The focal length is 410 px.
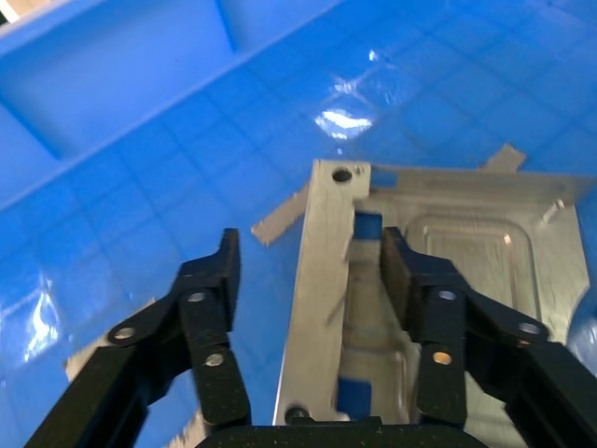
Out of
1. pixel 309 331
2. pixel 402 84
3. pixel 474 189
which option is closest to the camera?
pixel 309 331

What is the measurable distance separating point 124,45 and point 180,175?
3.71 inches

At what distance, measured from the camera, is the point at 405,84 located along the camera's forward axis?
0.951 feet

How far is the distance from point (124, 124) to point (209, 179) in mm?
93

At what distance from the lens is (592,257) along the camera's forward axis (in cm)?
20.7

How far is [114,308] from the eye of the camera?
231 millimetres

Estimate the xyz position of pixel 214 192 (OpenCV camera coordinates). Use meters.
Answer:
(-0.056, -0.021, 0.265)

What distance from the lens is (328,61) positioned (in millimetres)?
317

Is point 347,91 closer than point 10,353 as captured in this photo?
No

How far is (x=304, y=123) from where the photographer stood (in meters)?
0.285

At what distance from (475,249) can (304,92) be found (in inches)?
6.60

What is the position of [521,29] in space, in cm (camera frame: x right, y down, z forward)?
(16.3, -14.2, 30.2)

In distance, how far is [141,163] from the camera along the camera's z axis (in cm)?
29.0

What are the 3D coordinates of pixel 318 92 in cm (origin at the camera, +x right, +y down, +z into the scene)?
(1.4, -9.6, 30.0)

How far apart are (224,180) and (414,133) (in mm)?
127

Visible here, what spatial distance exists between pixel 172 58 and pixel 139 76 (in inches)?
1.07

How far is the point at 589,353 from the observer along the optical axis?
18.6 cm

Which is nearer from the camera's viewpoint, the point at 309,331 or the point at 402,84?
the point at 309,331

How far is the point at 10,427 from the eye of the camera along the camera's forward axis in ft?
0.669

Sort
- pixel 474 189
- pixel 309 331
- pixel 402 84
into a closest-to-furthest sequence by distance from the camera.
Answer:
pixel 309 331 → pixel 474 189 → pixel 402 84

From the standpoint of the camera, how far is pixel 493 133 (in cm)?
25.6

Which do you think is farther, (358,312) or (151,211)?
(151,211)
